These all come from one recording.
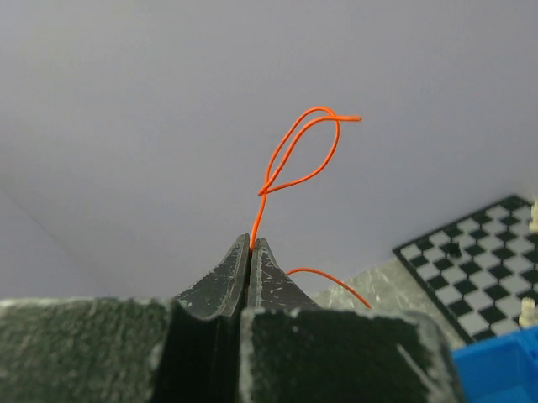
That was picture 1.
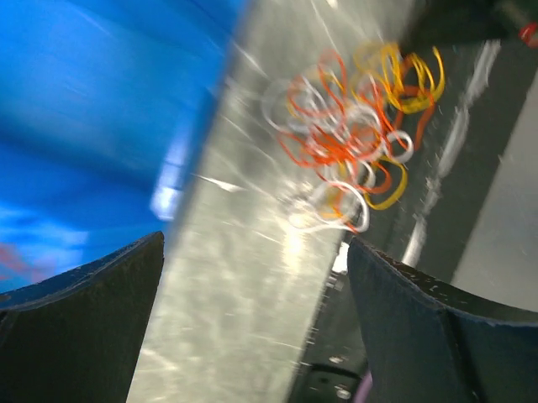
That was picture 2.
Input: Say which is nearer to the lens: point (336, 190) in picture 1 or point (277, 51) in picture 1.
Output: Point (277, 51) in picture 1 sits closer.
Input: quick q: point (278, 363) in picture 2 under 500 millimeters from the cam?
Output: yes
